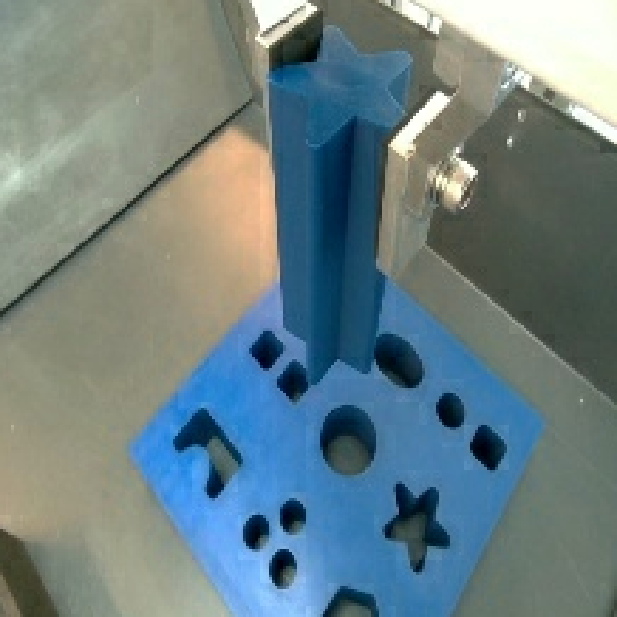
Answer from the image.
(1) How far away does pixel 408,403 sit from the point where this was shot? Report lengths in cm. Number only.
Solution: 34.9
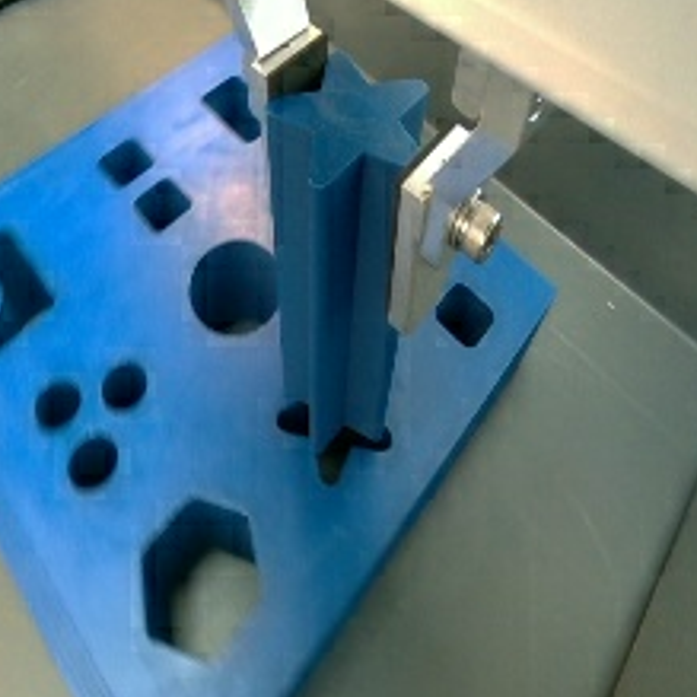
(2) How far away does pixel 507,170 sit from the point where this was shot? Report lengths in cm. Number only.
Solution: 33.6
